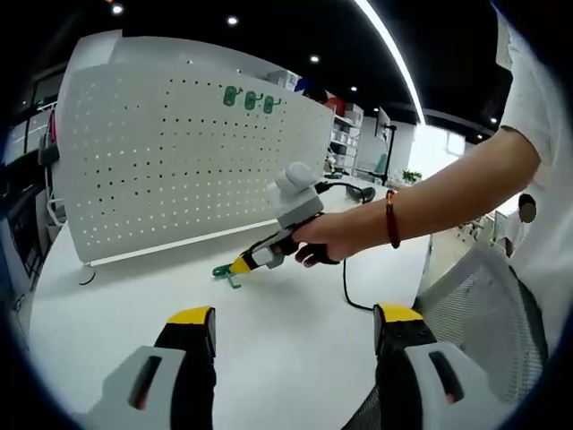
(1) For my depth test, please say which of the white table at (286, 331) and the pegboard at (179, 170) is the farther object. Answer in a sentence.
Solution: Seen from the camera, of the white table at (286, 331) and the pegboard at (179, 170) the further one is the pegboard.
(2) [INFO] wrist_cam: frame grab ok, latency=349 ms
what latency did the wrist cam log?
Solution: The wrist cam logged a latency of 349 ms.
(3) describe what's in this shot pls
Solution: A person's arm holds a yellow-tipped gripper tool over a green hook on a white table, with a white pegboard holding more green hooks behind it and two gripper fingers in the foreground.
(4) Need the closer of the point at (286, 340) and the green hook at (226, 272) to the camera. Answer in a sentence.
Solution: Between the point at (286, 340) and the green hook at (226, 272), the one closer to the camera is the point at (286, 340).
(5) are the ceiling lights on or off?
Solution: The ceiling lights are on.
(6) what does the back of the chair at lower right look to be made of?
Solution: grey mesh fabric
